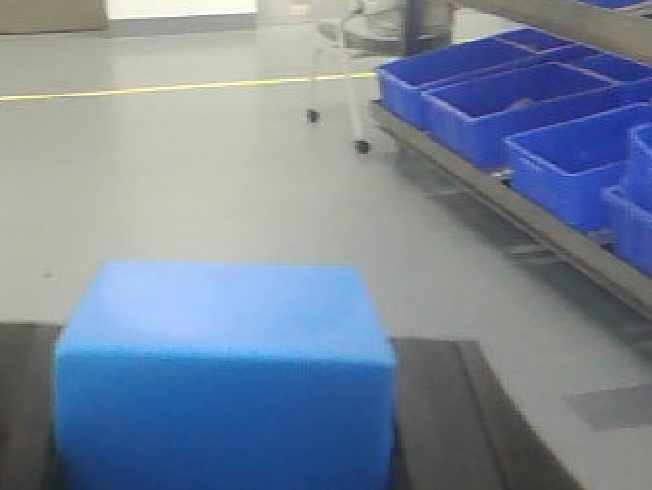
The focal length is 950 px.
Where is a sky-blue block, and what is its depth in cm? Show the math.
Pixel: (224, 390)
Edges: (63, 455), (389, 464)
Size in the image = √((389 - 63)² + (464 - 455)²) = 326 px
Actual size ≈ 3.2 cm
Depth = focal length × actual size / size in the image = 950 × 3.2 / 326 = 9.3 cm
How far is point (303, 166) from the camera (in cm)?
336.3
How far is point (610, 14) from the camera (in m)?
2.03
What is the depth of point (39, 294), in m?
2.47
